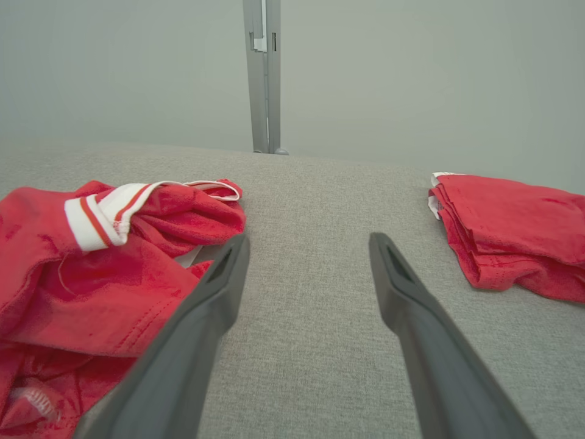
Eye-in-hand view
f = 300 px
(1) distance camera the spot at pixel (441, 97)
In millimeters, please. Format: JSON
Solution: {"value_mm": 591}
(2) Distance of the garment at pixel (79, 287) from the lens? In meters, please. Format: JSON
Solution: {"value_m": 0.163}
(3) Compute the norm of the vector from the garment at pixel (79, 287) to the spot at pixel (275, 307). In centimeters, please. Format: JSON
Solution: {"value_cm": 12.5}
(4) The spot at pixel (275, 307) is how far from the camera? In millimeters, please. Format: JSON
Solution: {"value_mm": 225}
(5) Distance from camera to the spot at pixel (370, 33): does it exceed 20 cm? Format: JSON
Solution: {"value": true}
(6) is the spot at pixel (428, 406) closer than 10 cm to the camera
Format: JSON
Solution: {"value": true}
